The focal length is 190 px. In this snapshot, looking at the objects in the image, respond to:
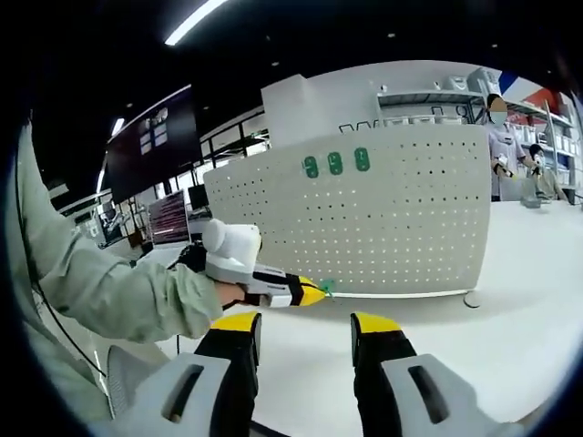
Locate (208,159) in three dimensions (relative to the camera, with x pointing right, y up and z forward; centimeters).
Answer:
(-242.9, 165.5, 435.6)

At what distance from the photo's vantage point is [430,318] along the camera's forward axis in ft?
0.984

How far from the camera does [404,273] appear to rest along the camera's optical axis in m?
0.371

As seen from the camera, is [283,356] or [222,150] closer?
[283,356]

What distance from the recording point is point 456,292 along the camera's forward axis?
12.83 inches

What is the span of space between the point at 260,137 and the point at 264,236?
11.944 ft

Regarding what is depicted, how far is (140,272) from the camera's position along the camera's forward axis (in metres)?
0.172

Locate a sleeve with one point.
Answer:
(109,291)

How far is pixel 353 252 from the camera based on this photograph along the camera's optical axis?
1.325 feet

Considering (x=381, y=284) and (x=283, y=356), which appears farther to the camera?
(x=381, y=284)

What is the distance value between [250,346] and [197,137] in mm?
726

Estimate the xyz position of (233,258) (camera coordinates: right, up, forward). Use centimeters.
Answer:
(-8.2, -4.1, 21.7)

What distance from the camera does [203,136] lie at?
4124 millimetres

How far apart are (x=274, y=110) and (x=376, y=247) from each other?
9.785ft

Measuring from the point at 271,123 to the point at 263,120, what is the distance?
2.925ft

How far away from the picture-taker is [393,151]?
0.995ft

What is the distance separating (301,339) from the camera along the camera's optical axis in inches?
13.58

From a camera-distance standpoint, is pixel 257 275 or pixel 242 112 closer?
pixel 257 275
